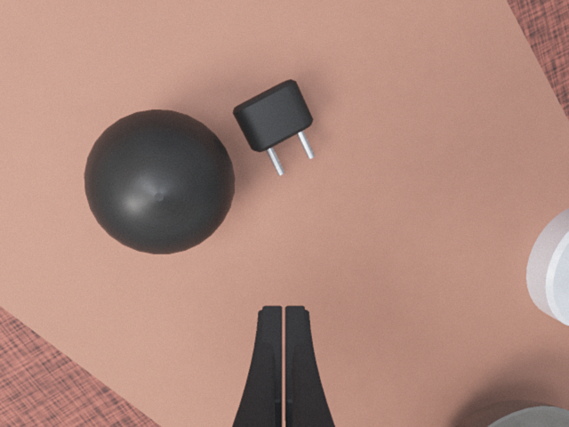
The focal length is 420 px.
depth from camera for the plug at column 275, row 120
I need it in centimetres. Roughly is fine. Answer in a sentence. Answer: That's 21 cm.
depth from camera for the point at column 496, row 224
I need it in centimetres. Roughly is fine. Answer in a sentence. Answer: That's 29 cm.
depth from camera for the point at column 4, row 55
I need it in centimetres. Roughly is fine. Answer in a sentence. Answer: That's 20 cm.
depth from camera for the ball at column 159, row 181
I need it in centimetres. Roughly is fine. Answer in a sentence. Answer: That's 16 cm.
